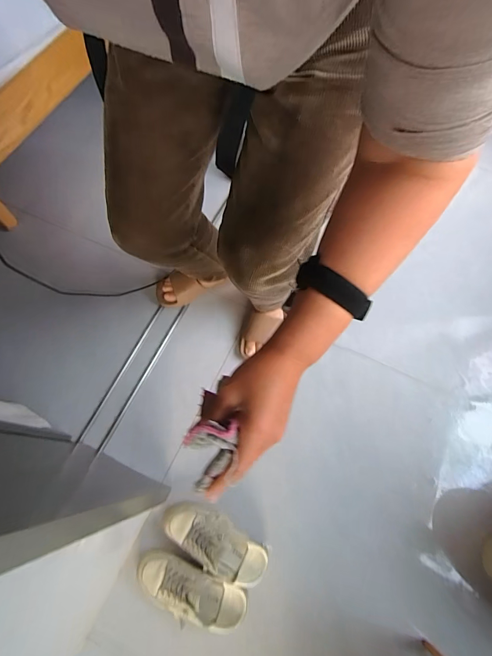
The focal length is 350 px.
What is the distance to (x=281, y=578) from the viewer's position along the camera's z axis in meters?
0.734

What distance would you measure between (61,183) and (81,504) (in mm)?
973

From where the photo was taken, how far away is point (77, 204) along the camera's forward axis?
1.196 m

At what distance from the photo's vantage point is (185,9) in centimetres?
20.3

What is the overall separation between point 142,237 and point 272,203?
0.710 feet

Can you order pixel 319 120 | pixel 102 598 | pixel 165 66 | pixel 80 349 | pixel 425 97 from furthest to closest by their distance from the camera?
pixel 80 349 → pixel 102 598 → pixel 165 66 → pixel 319 120 → pixel 425 97

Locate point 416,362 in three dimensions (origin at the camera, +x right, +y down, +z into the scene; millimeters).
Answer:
(448, 91, 911)

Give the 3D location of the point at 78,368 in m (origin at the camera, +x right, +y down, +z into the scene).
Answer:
(-0.433, 0.104, 0.899)

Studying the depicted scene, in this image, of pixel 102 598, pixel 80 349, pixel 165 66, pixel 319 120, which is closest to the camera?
pixel 319 120

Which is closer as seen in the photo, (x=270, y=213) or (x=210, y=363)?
(x=270, y=213)

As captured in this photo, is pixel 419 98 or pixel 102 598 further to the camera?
pixel 102 598

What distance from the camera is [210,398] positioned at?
341 millimetres

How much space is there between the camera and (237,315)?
96.4cm

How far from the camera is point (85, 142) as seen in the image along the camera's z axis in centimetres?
117.1

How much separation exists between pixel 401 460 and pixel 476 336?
426 millimetres

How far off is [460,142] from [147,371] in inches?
32.22

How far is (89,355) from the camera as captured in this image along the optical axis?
906mm

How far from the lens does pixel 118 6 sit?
8.50 inches

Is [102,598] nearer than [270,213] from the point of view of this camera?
No

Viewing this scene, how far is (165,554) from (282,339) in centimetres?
65.7

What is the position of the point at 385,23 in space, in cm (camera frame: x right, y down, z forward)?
(7.8, -17.2, 19.5)

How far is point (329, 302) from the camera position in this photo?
303mm

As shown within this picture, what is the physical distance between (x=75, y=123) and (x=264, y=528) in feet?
4.299
